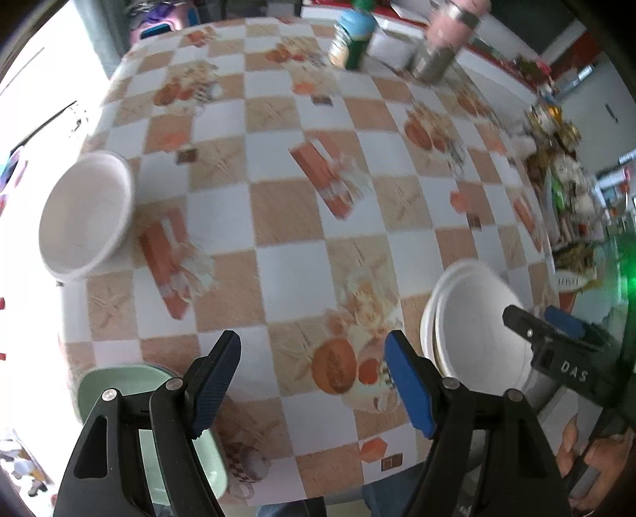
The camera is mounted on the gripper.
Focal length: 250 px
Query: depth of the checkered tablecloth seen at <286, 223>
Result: 224 mm
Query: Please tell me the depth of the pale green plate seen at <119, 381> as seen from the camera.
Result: 154 mm
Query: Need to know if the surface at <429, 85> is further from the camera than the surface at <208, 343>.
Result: yes
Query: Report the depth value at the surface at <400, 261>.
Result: 234 mm
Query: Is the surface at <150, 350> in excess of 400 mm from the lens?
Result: no
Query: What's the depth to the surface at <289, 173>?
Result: 232 mm
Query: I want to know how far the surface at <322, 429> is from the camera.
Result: 194 mm
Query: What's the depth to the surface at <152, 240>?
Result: 204 mm
